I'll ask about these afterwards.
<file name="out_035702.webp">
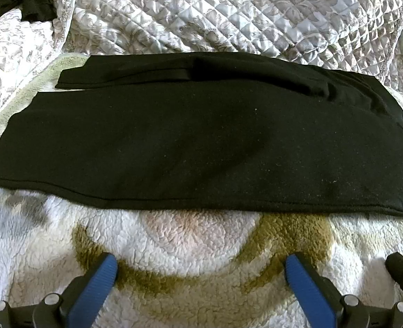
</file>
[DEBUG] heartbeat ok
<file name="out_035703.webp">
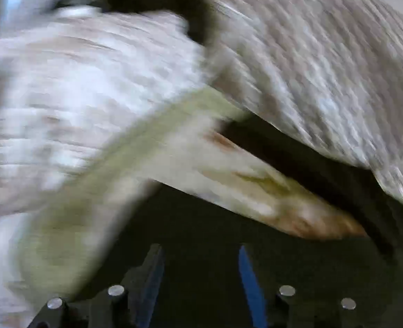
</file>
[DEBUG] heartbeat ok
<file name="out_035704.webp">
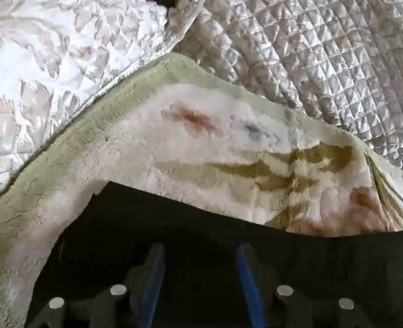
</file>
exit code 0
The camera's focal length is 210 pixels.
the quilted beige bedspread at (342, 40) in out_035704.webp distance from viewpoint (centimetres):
30.4
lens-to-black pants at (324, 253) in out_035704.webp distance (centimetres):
14.2
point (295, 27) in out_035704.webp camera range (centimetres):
31.3
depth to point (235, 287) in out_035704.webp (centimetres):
11.1
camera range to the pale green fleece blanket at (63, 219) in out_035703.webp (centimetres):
15.9
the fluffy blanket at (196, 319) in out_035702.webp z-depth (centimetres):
8.1
